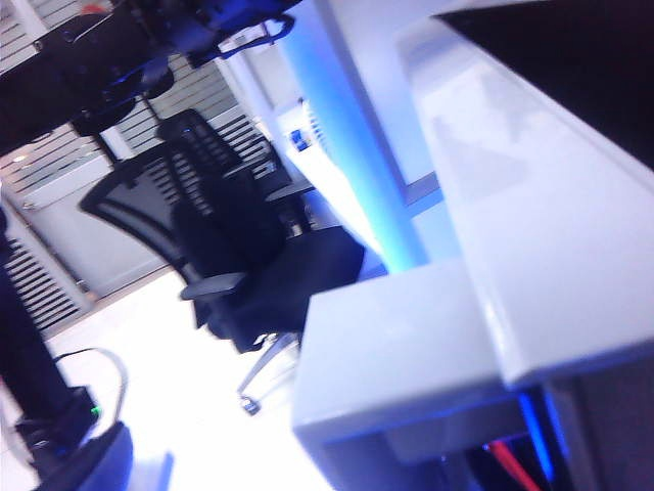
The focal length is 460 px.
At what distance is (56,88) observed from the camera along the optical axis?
0.334m

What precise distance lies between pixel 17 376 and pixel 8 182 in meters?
2.882

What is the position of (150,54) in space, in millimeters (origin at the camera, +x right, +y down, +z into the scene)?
(-123, -128, 316)

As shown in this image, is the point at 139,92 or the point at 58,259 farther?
the point at 58,259

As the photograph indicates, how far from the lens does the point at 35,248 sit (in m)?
2.954

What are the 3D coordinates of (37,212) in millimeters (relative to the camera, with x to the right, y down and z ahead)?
(-1844, -198, 2913)

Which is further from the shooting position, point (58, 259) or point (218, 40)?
point (58, 259)

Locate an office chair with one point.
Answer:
(235,256)

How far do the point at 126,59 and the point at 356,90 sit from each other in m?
0.253

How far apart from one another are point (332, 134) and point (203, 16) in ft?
0.825

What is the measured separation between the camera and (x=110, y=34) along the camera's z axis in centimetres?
31.1

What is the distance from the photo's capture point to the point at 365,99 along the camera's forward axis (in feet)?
1.681

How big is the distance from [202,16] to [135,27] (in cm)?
5.1

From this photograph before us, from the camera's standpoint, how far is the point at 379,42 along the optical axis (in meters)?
0.489

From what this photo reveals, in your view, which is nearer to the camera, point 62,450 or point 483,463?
point 483,463

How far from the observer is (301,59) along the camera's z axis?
1.595 feet

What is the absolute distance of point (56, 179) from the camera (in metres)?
2.854

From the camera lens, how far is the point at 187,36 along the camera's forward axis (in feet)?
1.009
